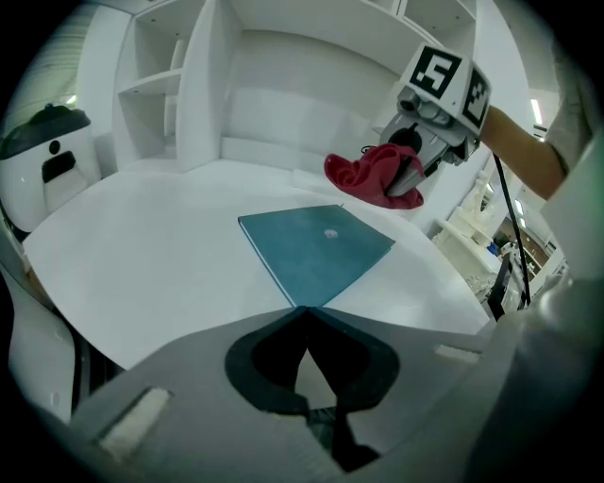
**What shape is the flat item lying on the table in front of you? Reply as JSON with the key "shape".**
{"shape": "rectangular"}

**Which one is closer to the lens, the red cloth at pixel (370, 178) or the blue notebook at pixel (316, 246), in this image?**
The red cloth.

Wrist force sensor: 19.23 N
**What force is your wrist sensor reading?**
My wrist force sensor reads 19.23 N.

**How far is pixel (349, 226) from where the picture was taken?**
Roughly 23.8cm.

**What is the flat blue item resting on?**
The flat blue item is resting on the white table.

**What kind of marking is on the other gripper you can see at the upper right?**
Black-and-white square fiducial markers

